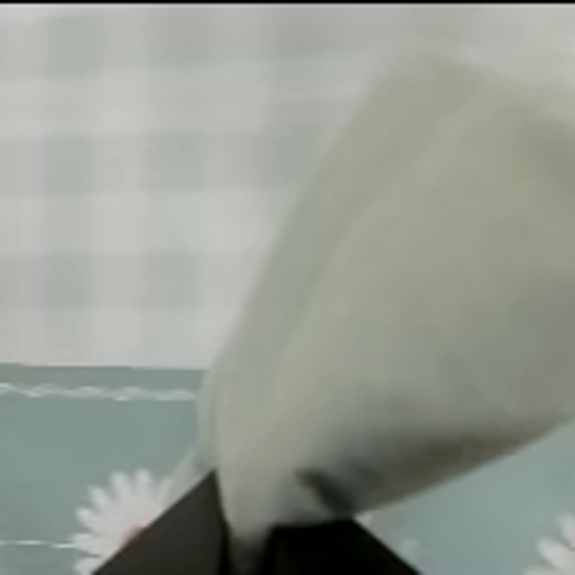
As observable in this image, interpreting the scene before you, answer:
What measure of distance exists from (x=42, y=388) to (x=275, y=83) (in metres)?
0.277

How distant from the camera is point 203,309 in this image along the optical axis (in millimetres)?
537

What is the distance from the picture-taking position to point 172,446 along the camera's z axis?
0.545 m

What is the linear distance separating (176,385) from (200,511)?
1.288 ft

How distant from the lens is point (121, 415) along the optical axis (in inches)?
21.92

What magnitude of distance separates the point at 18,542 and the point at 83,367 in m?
0.149

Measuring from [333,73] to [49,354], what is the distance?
0.284 metres

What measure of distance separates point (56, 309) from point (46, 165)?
105 mm

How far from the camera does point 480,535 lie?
488 mm

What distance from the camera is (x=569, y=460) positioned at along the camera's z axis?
1.537 ft

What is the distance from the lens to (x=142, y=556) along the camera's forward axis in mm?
135

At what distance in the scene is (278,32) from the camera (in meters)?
0.521

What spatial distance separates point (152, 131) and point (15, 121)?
113 mm

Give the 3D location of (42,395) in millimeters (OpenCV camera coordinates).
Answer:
(-183, 81, 574)

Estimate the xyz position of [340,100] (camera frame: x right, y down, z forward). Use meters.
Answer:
(0.033, -0.118, 0.508)

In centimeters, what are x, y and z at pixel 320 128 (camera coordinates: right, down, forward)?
(2.1, -10.2, 51.2)

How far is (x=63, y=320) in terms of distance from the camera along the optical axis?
56.9cm

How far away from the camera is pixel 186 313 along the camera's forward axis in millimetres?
541
